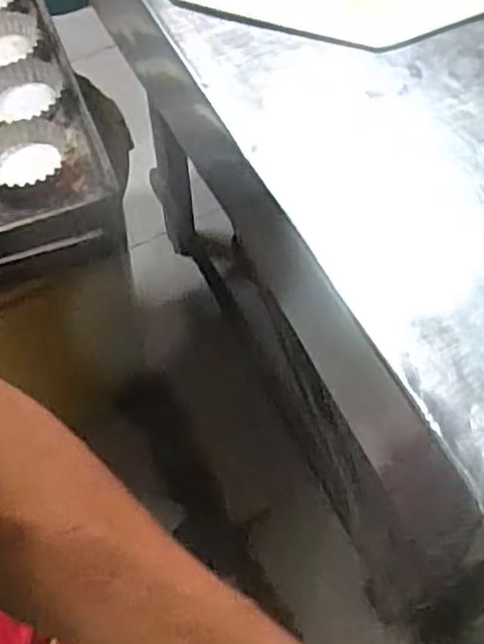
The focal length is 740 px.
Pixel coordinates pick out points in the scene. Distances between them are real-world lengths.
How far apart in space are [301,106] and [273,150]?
0.05 metres

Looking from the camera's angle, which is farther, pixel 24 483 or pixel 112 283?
pixel 112 283

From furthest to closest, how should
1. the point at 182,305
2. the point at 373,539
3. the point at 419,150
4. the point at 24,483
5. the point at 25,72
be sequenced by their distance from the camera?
the point at 182,305 → the point at 373,539 → the point at 25,72 → the point at 419,150 → the point at 24,483

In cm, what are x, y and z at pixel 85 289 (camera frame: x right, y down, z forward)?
(-18.7, -4.0, 86.8)

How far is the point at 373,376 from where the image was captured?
3.181 feet

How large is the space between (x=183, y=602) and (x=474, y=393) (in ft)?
0.76

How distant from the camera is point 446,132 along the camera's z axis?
0.57 m

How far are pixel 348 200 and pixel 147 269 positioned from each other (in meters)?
0.97

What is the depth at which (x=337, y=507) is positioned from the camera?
1.06 meters

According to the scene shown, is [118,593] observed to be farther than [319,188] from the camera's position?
No

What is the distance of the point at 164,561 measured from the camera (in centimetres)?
34.3

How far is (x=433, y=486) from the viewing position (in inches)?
39.11

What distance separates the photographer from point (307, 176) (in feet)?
1.88

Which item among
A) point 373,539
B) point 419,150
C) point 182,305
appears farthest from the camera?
point 182,305

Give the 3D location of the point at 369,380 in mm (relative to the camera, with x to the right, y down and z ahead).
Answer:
(164, 73, 976)

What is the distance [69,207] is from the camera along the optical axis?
0.78 metres

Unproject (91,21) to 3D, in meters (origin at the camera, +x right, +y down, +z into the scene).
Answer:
(-0.358, -0.715, 1.671)

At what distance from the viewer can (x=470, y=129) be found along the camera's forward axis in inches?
22.68

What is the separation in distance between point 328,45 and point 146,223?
84.4 centimetres

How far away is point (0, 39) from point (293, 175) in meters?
0.53

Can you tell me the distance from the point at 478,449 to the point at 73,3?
1.64 m

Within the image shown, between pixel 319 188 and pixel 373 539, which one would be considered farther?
pixel 373 539

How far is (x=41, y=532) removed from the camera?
0.32 m
